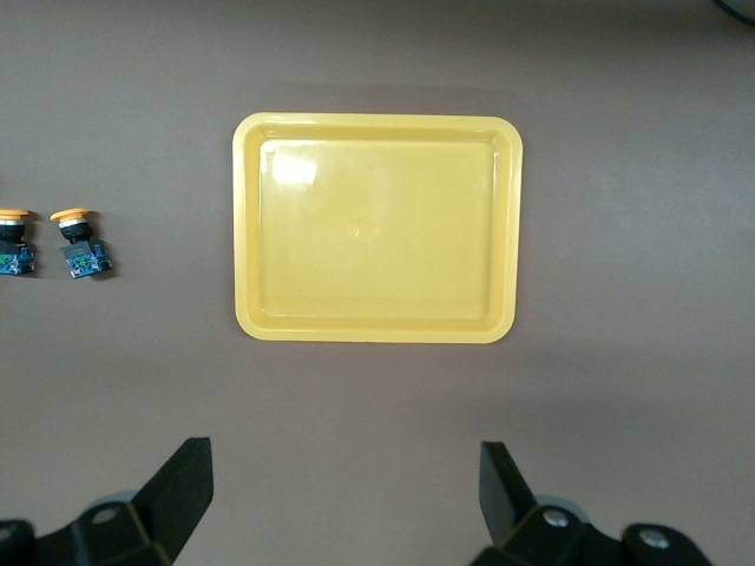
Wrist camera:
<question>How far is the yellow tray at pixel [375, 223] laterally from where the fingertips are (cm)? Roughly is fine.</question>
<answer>Roughly 1 cm right for the yellow tray at pixel [375, 223].</answer>
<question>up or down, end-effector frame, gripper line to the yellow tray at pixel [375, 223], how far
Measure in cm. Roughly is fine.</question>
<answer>Jog 9 cm up.</answer>
